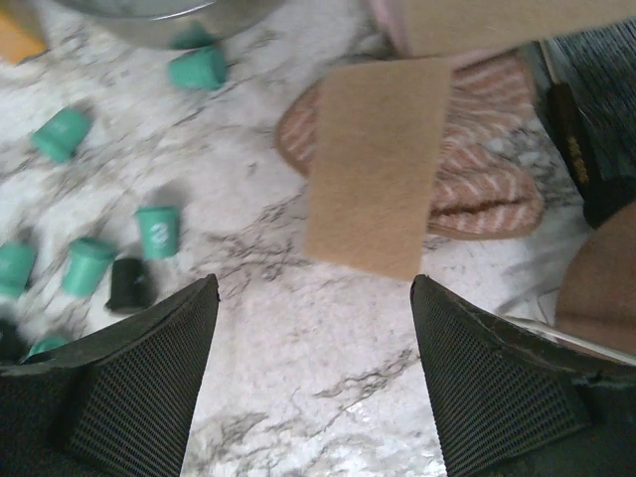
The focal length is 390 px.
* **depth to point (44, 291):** 13 in.
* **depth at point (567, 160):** 12 in.
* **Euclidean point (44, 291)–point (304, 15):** 14 in.
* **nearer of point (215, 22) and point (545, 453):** Point (545, 453).
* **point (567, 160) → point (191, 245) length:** 13 in.
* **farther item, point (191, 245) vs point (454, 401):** Point (191, 245).
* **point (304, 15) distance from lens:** 14 in.
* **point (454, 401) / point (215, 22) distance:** 13 in.
